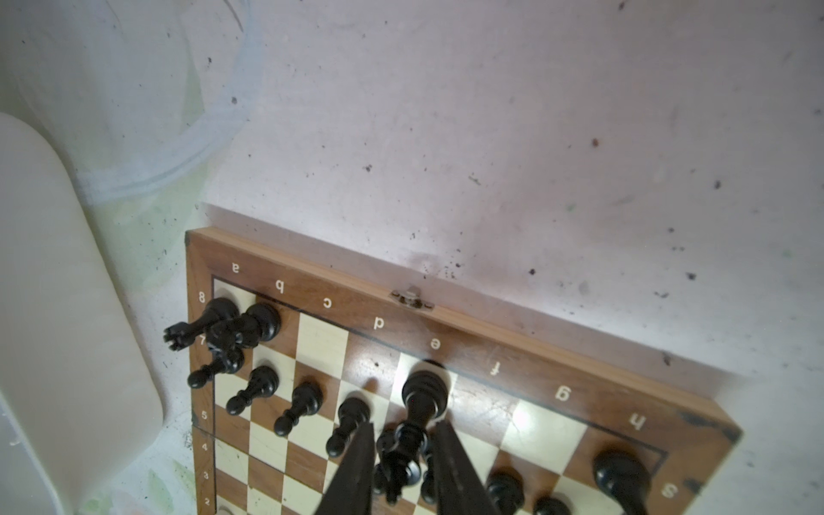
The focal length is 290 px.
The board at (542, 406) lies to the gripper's right.
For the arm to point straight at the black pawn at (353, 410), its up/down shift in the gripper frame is 2.7 cm down.
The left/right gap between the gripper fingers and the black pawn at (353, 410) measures 2.2 cm to the left.
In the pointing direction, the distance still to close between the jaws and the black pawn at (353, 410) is 3.2 cm.
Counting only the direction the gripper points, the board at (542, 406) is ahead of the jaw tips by 1.7 cm.
